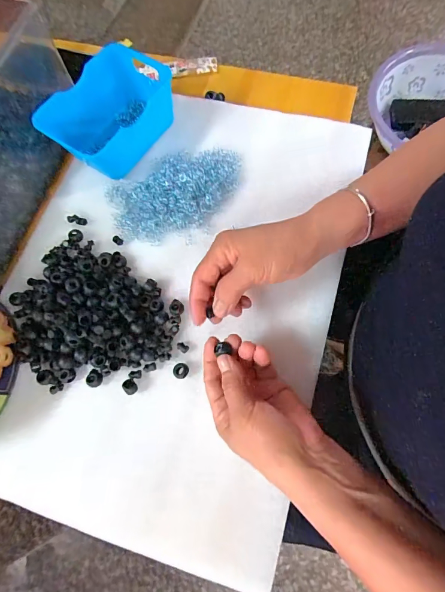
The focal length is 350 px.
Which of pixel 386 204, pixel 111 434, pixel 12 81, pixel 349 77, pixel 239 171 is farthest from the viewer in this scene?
pixel 349 77

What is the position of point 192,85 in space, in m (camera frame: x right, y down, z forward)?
(-0.039, -0.304, 0.497)

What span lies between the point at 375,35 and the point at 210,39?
538 millimetres

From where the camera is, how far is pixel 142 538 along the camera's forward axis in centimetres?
31.9

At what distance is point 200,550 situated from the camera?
1.015 feet

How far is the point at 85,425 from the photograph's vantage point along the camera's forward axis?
1.227ft

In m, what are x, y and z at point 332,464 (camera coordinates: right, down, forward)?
(0.090, 0.134, 0.270)

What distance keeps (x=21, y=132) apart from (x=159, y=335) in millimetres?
306

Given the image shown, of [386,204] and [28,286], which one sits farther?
[28,286]

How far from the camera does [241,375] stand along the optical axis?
30.2cm

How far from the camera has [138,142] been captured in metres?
0.428

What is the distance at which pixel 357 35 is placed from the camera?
1049 mm

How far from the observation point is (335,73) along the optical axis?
1.018m

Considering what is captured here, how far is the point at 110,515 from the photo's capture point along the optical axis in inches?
13.15

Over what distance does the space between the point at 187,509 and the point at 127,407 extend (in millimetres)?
112

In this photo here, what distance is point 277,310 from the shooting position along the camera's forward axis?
37.2 centimetres

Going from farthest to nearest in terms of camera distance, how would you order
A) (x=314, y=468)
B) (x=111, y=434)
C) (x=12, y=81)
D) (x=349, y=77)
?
1. (x=349, y=77)
2. (x=12, y=81)
3. (x=111, y=434)
4. (x=314, y=468)

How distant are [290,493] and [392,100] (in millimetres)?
828

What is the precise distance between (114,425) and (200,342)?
117 mm

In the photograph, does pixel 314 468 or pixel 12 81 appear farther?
pixel 12 81

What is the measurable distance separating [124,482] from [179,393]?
9.2 centimetres

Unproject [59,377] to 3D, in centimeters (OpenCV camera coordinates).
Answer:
(-16.6, 8.4, 38.8)

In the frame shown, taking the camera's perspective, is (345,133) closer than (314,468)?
No
